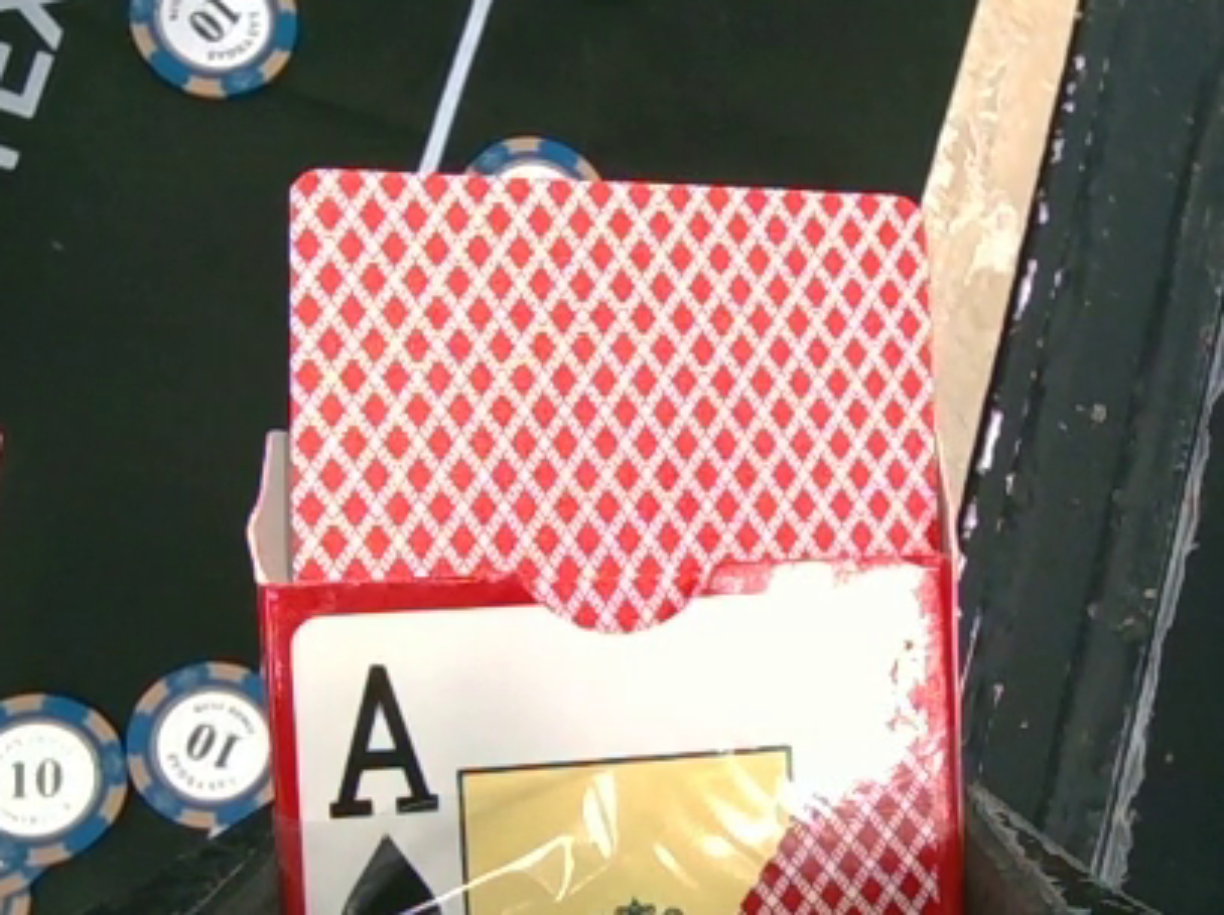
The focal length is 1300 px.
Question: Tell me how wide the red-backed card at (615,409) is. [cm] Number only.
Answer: 4.3

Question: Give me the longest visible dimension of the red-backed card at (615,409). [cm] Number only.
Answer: 6.1

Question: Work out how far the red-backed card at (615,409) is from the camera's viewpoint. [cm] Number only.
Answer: 12.3

